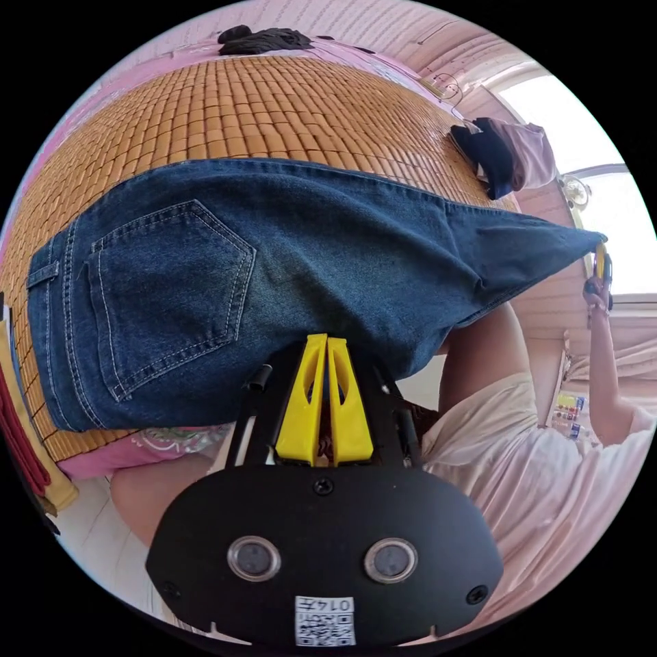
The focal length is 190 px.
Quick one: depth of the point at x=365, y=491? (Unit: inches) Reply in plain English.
The camera is 1.7 inches from the point at x=365, y=491.
